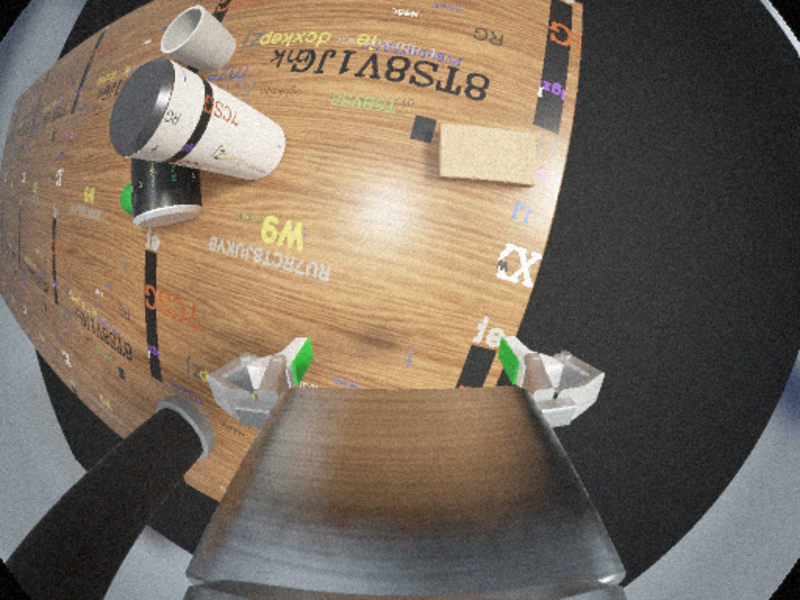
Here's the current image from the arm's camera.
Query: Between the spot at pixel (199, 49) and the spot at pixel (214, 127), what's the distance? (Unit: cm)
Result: 14.4
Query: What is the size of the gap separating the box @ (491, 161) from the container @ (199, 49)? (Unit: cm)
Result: 21.8
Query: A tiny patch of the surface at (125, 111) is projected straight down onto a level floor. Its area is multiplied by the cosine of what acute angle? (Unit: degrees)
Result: 0
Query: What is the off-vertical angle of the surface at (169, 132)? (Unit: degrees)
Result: 0
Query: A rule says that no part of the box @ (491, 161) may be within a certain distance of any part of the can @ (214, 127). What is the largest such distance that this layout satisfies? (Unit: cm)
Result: 12.0
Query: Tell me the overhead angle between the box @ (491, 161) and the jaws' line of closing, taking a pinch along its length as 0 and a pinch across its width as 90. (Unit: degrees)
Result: 2
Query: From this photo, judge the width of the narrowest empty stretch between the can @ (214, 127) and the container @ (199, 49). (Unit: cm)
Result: 8.7
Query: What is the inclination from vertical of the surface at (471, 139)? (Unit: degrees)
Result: 90
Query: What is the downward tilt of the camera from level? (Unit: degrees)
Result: 76
